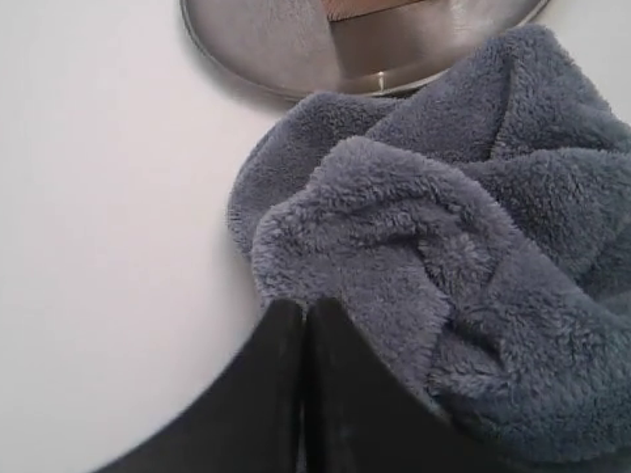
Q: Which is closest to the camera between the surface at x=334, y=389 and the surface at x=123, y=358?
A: surface at x=334, y=389
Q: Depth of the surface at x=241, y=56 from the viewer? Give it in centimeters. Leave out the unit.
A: 41.3
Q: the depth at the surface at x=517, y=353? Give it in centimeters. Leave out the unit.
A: 19.5
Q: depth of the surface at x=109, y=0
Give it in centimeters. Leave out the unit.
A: 47.8
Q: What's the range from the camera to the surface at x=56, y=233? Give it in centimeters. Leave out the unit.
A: 39.1
